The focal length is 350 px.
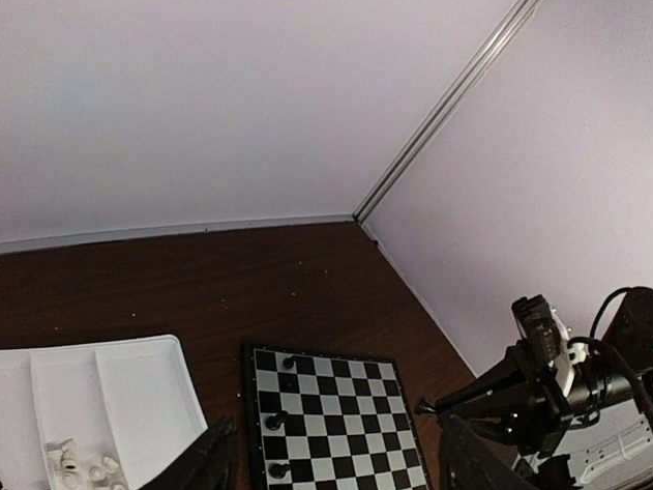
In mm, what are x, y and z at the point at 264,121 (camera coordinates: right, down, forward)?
(-101, -200, 536)

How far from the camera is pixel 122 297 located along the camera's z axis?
1.396 ft

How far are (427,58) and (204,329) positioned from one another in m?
0.65

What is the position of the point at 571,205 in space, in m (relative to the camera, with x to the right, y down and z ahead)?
(0.514, -0.086, 0.605)

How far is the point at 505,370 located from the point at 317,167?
1.812 ft

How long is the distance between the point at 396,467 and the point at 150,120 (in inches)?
23.73

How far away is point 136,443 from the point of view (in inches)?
12.01

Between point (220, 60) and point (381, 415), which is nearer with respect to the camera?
point (220, 60)

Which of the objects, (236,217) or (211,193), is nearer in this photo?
(211,193)

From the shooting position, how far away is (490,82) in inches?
27.44

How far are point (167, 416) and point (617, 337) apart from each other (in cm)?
46.8

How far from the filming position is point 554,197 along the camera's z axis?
0.63 m

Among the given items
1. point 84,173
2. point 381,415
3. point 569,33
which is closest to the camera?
point 84,173

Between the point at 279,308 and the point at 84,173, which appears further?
the point at 279,308

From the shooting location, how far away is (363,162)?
79.8 cm

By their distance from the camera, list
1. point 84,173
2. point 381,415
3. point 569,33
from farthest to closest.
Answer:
1. point 569,33
2. point 381,415
3. point 84,173

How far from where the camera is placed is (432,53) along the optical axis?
2.015ft

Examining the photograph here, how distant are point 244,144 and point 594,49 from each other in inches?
29.74

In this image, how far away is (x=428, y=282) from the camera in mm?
857

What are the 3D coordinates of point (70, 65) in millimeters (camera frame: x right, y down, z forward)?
(-288, -203, 285)

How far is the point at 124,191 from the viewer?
0.47 metres

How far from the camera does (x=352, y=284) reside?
2.352ft

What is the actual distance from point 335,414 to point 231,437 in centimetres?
41.8
